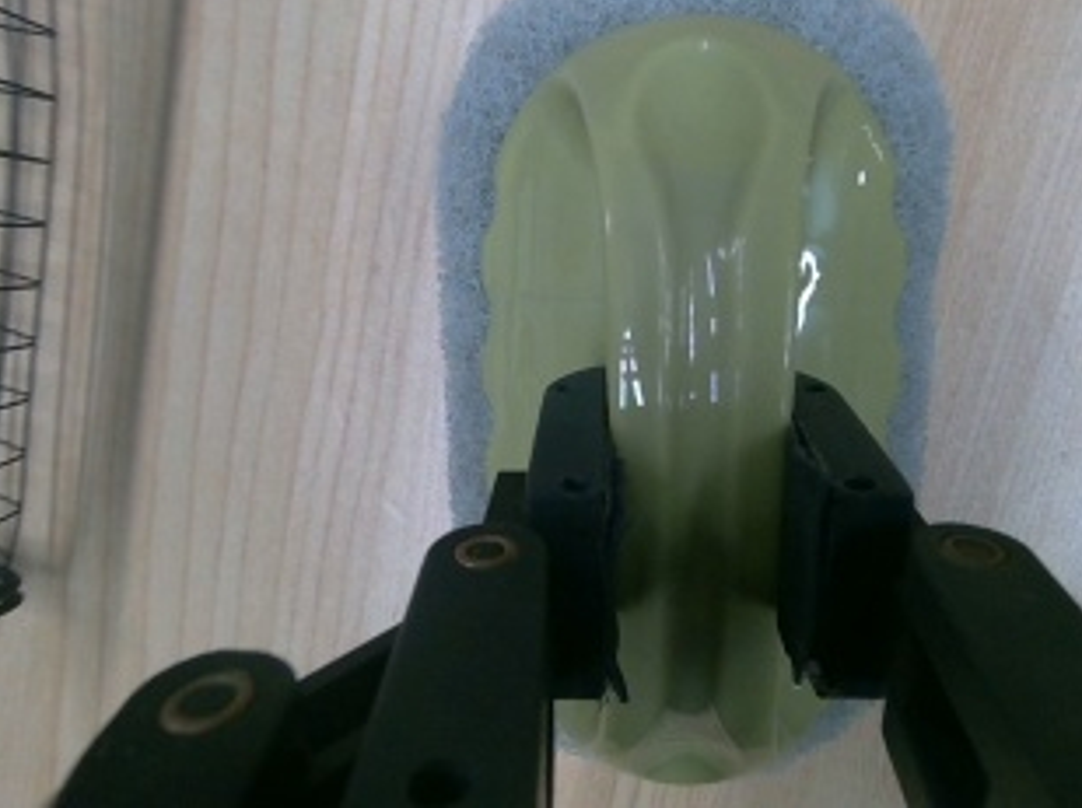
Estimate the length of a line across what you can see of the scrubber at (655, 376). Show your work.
True span ≈ 9.8 cm
Edges: (449, 376), (926, 376)
Apparent span = 926 - 449 = 477 px
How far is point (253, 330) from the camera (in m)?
0.17
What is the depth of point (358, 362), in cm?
16.9
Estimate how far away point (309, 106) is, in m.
0.16
